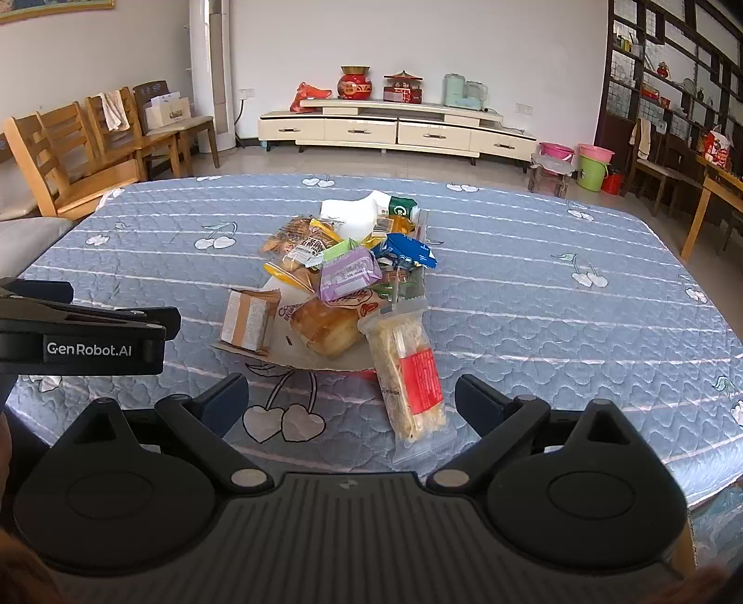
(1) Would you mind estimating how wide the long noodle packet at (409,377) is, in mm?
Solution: 38 mm
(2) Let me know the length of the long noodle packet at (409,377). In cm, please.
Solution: 8.8 cm
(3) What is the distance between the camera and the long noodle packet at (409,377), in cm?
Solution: 21.2 cm
